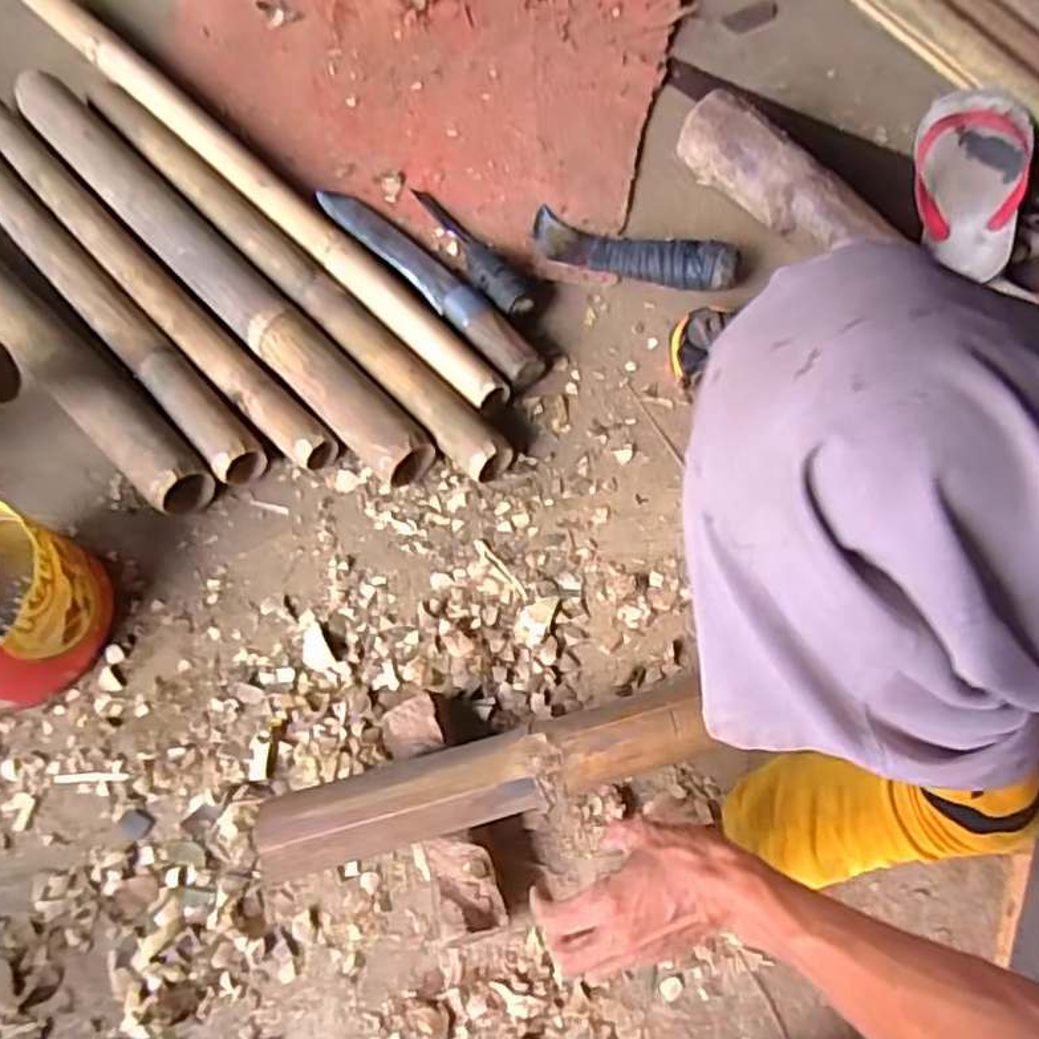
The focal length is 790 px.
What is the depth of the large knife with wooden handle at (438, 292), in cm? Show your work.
Edges: (336, 192), (539, 378)
Physical size: about 26.5 cm
Size in the image = sqrt((539 - 336)^2 + (378 - 192)^2) = 275 px
Depth = focal length * physical size / size in the image = 790 * 26.5 / 275 = 76.1 cm
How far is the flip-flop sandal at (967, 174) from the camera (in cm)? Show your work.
Edges: (989, 89), (960, 274)
Physical size: about 17.3 cm
Size in the image = sqrt((989 - 960)^2 + (274 - 89)^2) = 187 px
Depth = focal length * physical size / size in the image = 790 * 17.3 / 187 = 73.1 cm
